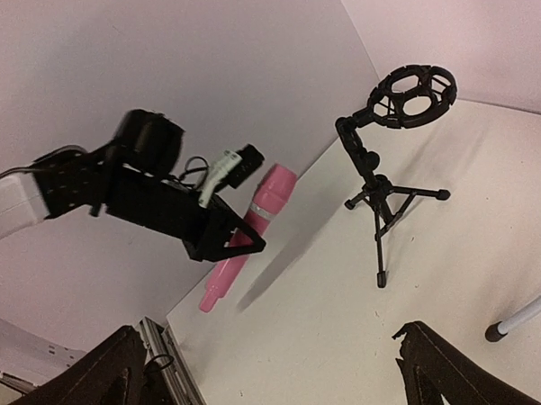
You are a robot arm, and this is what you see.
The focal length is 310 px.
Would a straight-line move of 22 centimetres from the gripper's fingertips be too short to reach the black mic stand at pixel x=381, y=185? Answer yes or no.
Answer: Yes.
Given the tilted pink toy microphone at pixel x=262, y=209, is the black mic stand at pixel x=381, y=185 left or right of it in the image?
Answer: Right.
